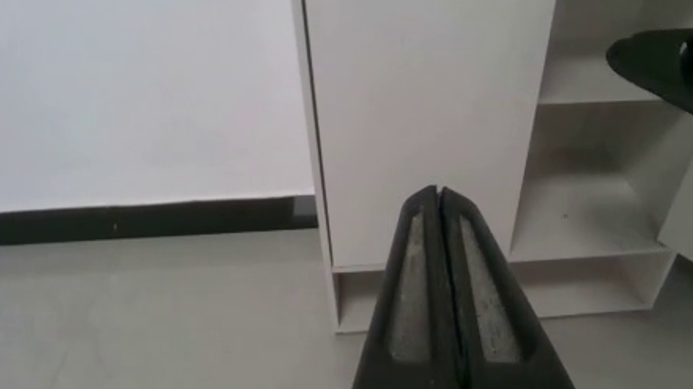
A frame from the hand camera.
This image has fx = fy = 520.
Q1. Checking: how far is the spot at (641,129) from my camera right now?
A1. About 69.2 cm.

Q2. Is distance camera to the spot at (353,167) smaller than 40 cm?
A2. No.

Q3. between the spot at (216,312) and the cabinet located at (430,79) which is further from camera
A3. The spot at (216,312).

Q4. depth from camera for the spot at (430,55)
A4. About 47.9 cm.

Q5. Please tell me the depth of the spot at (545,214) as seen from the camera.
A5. About 70.1 cm.

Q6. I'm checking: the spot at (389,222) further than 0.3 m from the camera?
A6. Yes.

